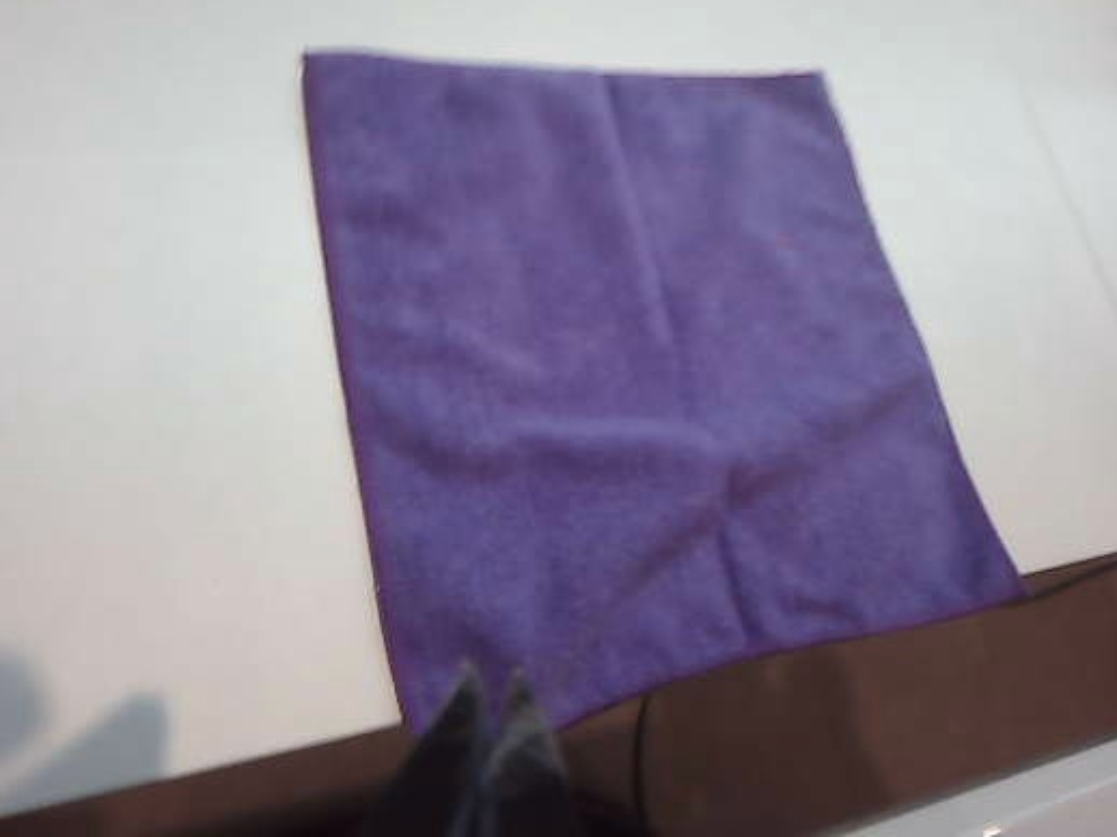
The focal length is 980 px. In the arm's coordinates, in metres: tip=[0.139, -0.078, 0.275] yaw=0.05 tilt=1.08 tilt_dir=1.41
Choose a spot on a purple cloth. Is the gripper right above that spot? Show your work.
Purple cloth: pixel (658, 454)
Going straight down, the gripper lands at: (241, 832)
Error right in the image ≈ 0.135 m
Error up in the image ≈ 0.141 m
Image right, in the arm's axes = (cos(yaw), sin(yaw)) = (cos(0.05), sin(0.05)) = (0.999, 0.050)
Image up, in the arm's axes = (-sin(yaw), cos(yaw)) = (-0.050, 0.999)
Move = error right × image right + error up × image up = 0.135 × (0.999, 0.050) + 0.141 × (-0.050, 0.999) = (0.128, 0.148) m
New position = tip + move = (0.139, -0.078) + (0.128, 0.148) = (0.267, 0.070) m
Length of the move = √(0.128² + 0.148²) = 0.196 m
Lined up (within 0.02 m)? 0.196 ≥ 0.02, so no
